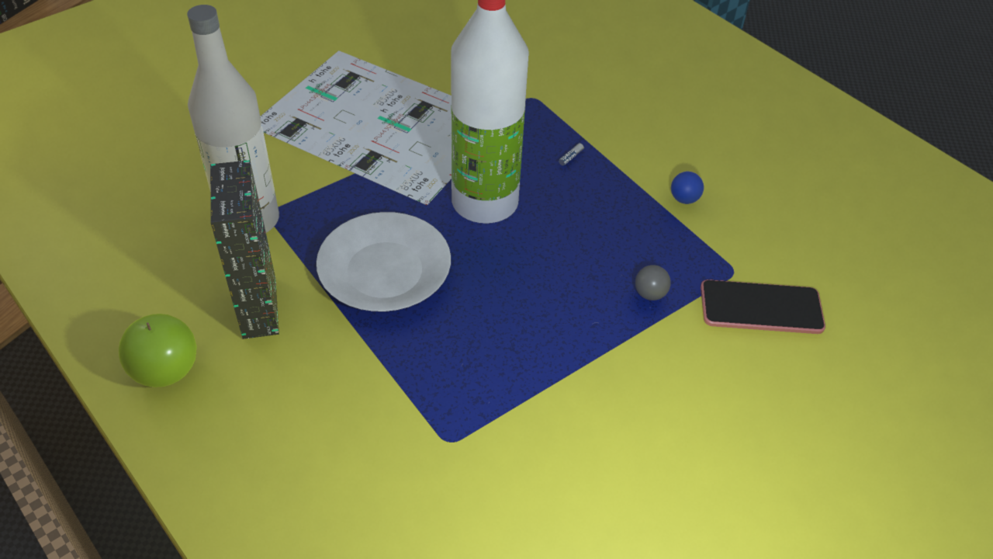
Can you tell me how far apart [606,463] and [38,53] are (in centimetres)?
105.4

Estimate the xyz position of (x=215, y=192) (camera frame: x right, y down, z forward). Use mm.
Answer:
(-288, -89, 977)

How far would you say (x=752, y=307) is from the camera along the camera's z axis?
1.14m

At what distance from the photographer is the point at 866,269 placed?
1198 mm

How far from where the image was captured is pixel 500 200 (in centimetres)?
120.4

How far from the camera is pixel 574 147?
4.312ft

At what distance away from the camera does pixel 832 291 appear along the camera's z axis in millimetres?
1171

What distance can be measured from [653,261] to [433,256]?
0.903 feet

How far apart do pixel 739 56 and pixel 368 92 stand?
0.58m

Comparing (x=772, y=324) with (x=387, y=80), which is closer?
(x=772, y=324)

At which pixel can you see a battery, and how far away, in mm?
(571,154), 1306 mm

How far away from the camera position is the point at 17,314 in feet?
7.10

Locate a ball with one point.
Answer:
(687, 187)

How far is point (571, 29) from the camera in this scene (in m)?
1.52

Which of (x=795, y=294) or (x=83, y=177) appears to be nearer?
(x=795, y=294)

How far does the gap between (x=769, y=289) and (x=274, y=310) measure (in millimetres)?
588

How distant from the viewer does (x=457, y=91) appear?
1.09 m

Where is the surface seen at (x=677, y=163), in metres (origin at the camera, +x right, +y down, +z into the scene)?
(0.250, -0.160, 1.317)
